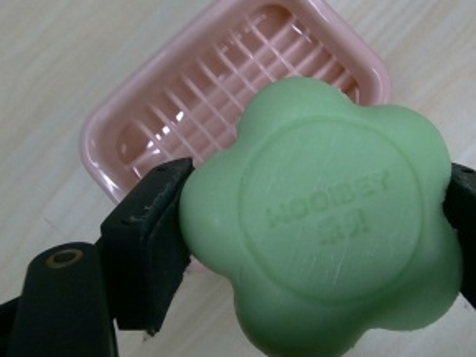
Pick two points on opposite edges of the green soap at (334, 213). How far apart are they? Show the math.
Physical span ≈ 5.6 cm
Opposite edges: (183, 231), (440, 202)
Span in the image = sqrt((440 - 183)^2 + (231 - 202)^2) = 259 px
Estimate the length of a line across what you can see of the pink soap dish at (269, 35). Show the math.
Physical span ≈ 11.8 cm
Opposite edges: (87, 123), (348, 27)
Span in the image = sqrt((348 - 87)^2 + (123 - 27)^2) = 278 px
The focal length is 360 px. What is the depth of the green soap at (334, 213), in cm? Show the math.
Depth = focal length * physical span / span in the image = 360 * 5.6 / 259 = 7.8 cm
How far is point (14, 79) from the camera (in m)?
0.186
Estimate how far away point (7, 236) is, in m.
0.180
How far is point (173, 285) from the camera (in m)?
0.078
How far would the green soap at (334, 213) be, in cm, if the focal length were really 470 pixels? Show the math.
Depth = focal length * physical span / span in the image = 470 * 5.6 / 259 = 10.2 cm
